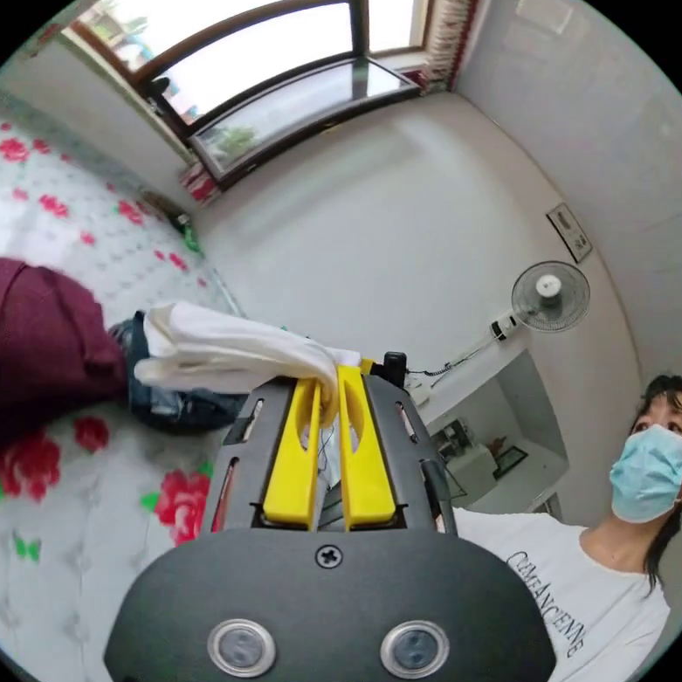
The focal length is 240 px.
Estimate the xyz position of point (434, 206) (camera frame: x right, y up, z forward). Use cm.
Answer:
(69.3, 101.5, 162.4)

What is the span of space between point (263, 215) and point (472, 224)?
62.82 inches

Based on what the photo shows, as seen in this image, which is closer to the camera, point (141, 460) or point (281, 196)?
point (141, 460)

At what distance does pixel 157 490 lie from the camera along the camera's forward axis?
0.418 metres

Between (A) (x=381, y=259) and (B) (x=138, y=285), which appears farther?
(A) (x=381, y=259)

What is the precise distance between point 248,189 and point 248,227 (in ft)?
1.209

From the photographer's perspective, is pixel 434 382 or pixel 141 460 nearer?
pixel 141 460

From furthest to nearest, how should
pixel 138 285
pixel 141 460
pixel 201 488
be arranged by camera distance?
pixel 138 285
pixel 201 488
pixel 141 460

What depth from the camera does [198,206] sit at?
5.747 feet

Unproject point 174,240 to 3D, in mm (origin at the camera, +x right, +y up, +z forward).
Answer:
(-1156, 732, 1416)

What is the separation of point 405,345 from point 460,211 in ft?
3.651

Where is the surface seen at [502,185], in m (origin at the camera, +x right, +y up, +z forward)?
(1.318, 1.310, 1.548)

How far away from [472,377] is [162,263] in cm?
212.7

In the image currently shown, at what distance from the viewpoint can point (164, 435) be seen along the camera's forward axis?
1.833 ft

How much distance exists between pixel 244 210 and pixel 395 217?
1183 millimetres

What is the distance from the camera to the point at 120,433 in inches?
16.63

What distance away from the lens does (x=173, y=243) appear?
1.379m

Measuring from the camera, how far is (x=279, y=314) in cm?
173.9

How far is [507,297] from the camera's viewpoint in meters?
1.576

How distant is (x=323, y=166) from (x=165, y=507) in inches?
87.52

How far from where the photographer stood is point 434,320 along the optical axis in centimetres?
164.3

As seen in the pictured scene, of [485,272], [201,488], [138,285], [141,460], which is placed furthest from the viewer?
[485,272]

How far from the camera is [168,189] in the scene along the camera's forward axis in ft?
4.720
